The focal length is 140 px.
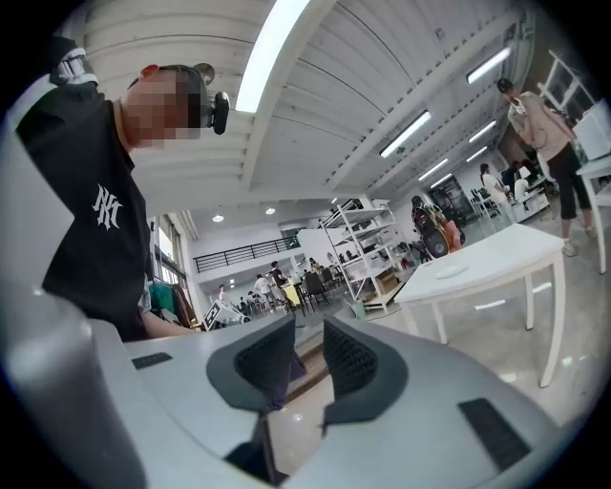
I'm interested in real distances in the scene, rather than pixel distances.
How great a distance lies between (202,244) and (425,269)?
8.349 metres

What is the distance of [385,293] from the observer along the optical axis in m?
2.472

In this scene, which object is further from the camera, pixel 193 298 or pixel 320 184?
pixel 193 298

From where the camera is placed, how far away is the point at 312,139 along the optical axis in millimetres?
2076

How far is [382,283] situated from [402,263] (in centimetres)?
190.0

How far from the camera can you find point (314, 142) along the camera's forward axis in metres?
2.151

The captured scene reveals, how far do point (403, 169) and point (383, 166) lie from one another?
3.694 ft

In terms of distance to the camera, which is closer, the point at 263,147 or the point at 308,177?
the point at 263,147

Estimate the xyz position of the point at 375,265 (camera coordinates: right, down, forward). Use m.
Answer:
(1.275, 0.418, 2.552)

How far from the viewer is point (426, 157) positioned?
12.002ft

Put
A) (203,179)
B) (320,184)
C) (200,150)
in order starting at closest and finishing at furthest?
(200,150) → (203,179) → (320,184)

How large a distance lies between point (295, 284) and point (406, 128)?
3.857 m

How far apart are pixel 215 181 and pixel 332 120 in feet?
6.981

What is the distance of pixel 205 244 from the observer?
6.466 m

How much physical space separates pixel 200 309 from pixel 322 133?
7087mm

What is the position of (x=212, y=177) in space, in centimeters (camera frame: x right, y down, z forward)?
(-152.8, -106.7, 193.4)

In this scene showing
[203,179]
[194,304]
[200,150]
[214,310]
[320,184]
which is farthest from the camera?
[194,304]

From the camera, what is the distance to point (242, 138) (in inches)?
61.61

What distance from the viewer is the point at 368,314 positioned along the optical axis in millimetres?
2393

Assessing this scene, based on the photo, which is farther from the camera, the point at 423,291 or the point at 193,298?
the point at 193,298

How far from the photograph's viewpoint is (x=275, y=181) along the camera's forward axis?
8.979 ft

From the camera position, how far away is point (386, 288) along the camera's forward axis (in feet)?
8.197

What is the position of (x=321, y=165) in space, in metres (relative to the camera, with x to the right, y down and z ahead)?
(0.276, -1.632, 2.780)
